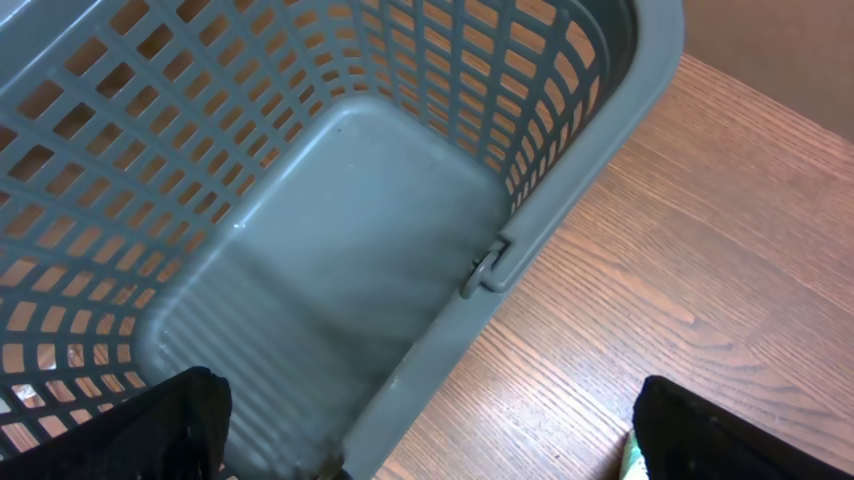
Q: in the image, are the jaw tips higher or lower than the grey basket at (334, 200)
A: Lower
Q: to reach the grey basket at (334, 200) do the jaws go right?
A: No
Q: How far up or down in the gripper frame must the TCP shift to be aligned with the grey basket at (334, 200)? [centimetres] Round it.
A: Down by 9 centimetres
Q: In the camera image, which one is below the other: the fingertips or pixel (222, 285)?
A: The fingertips
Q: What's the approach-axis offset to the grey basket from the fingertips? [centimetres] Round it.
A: 34 centimetres
